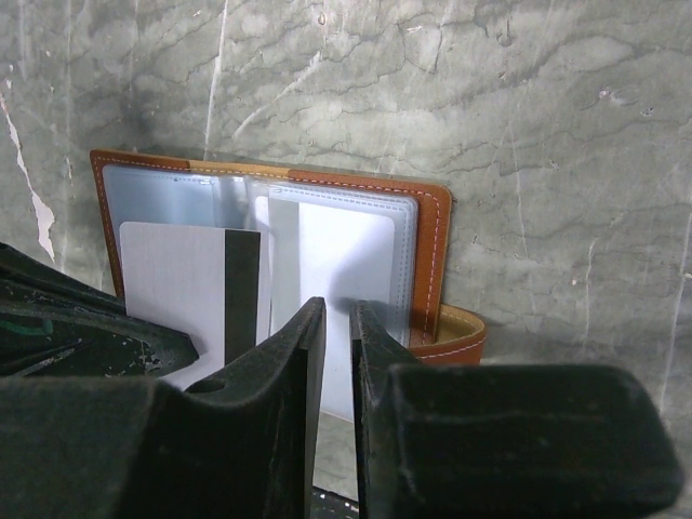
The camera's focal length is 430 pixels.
Operator: Range to point 202,373?
Robot: Somewhere near 176 mm.
Operator: What depth does the camera see point 407,238 at?
Robot: Around 138 mm.
Operator: How far away does point 215,216 sit from the point where this was shot?
Robot: Somewhere near 163 mm.
Operator: depth from camera for point 424,145
Robot: Its depth is about 133 mm.
Operator: how far away is point 25,233 from the camera in this shot
Robot: Depth: 237 mm.
